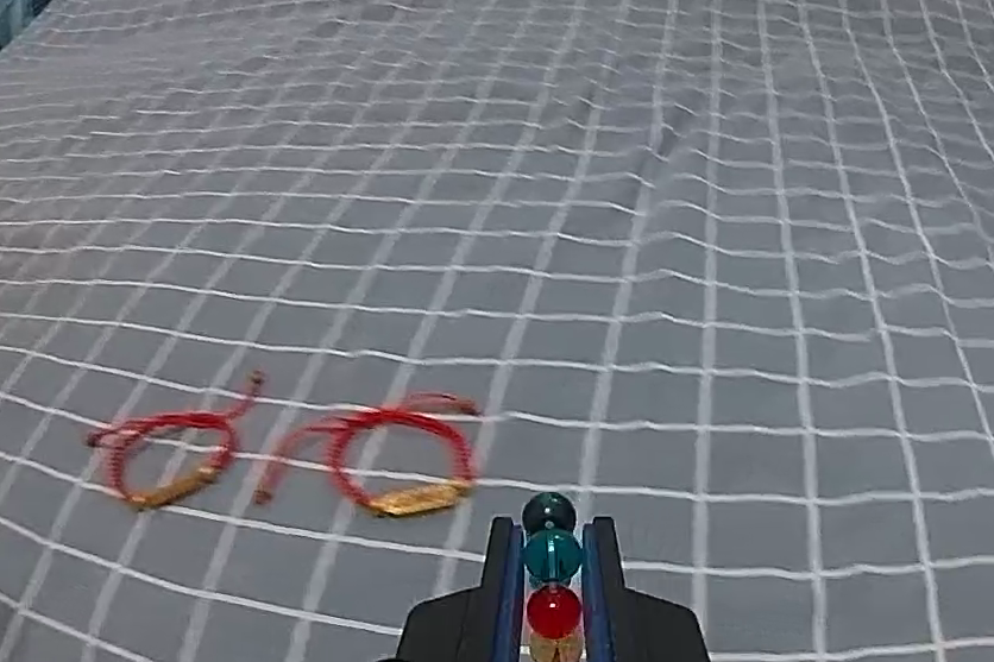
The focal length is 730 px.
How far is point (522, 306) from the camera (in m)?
0.401
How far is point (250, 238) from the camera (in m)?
0.460
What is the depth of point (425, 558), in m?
0.287
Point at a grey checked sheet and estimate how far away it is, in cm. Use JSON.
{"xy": [780, 251], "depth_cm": 43.9}
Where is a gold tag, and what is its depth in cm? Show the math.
Pixel: (423, 498)
Endpoints: (370, 508), (465, 492)
Apparent span = √((465 − 370)² + (508 − 492)²) = 96 px
Physical span ≈ 4.1 cm
Distance from the camera = focal length × physical span ÷ apparent span = 730 × 4.1 ÷ 96 = 31.2 cm
